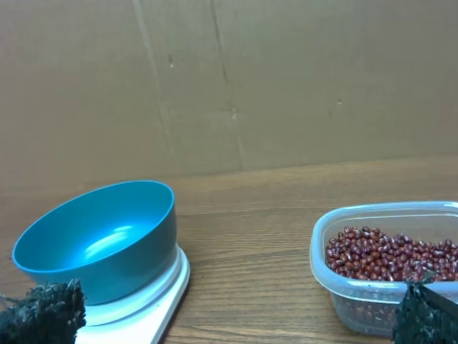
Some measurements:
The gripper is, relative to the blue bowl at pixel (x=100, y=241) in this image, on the right.
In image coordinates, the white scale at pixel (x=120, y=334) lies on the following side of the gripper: left.
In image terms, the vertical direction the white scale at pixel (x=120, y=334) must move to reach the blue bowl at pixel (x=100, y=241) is up.
